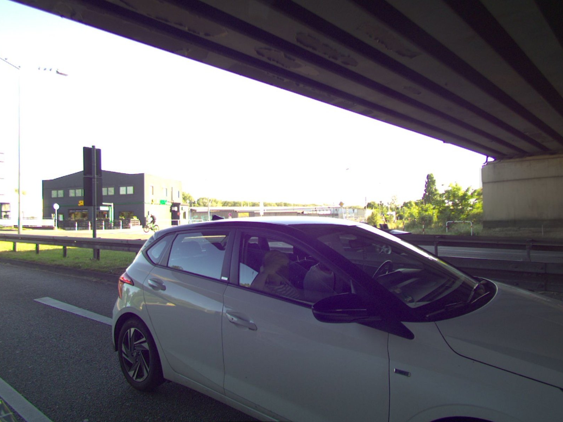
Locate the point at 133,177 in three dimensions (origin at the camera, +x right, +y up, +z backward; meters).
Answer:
(-20.40, 4.46, -46.86)

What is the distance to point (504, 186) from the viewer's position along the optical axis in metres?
21.9

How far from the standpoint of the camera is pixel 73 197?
162 ft

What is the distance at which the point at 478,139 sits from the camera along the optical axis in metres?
17.6

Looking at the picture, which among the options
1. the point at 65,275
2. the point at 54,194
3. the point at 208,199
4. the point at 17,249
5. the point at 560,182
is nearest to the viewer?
the point at 65,275

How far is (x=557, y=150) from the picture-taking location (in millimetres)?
20914

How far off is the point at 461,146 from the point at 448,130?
2.41m

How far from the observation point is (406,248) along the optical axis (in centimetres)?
282

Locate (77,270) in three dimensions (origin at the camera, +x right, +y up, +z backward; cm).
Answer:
(-525, -149, -867)

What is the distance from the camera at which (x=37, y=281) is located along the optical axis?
7.97m

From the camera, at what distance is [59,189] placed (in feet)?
163

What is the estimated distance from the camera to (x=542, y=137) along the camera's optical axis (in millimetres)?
17592

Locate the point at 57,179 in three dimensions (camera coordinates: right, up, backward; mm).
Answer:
(-33396, 4530, -49787)

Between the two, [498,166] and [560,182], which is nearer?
[560,182]

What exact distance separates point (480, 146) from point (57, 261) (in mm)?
20420

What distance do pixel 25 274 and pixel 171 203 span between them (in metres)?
45.7

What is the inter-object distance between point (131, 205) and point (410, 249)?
1932 inches

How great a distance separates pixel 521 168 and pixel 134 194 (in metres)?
42.6

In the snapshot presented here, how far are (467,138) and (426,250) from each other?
19112 millimetres

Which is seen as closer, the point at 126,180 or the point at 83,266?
the point at 83,266

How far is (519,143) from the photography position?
1870cm

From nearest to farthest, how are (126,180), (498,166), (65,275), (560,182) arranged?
(65,275) < (560,182) < (498,166) < (126,180)

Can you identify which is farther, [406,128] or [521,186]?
[521,186]
